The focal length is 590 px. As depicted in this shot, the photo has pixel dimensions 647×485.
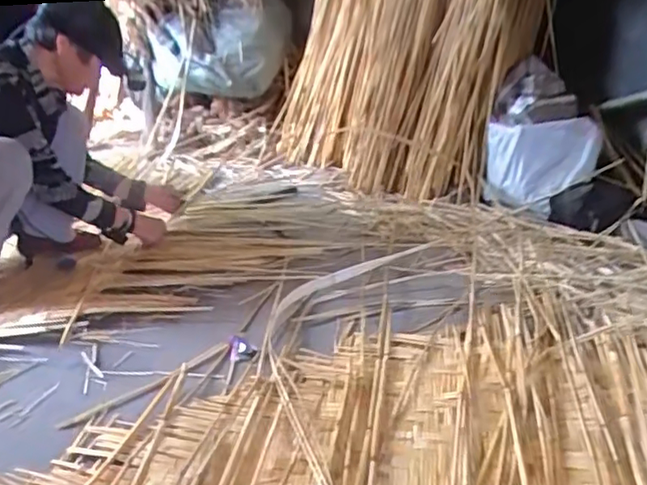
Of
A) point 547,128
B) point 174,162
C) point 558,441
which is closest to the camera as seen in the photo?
point 558,441

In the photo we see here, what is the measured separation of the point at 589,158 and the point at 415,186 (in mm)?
460

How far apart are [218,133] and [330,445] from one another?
87.14 inches

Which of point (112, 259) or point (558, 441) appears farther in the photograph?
point (112, 259)

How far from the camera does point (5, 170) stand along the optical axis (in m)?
1.291

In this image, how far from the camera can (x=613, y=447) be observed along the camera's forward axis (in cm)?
82.1

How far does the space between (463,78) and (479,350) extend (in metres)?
0.829

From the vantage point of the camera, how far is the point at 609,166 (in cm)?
152.0

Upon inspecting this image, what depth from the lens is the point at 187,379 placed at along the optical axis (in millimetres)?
1029

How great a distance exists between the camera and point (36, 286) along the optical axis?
4.974 ft

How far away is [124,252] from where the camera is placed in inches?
61.89

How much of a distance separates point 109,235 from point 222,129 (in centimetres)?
134.9

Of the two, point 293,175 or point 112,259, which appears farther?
point 293,175

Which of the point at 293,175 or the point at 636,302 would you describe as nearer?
the point at 636,302

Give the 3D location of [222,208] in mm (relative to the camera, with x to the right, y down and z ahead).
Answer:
(-310, -103, 1821)

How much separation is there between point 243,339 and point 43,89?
833mm

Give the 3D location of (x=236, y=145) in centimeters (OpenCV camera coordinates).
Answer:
(-39.6, -44.0, 269.5)

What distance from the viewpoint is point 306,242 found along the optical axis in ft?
5.195

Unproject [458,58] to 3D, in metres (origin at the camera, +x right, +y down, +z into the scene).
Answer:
(0.356, -0.483, 1.560)

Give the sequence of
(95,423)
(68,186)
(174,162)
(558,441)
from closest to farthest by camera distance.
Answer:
(558,441) < (95,423) < (68,186) < (174,162)

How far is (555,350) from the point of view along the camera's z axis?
3.374 feet

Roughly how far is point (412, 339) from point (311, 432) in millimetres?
309

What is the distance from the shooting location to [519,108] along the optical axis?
1.566m
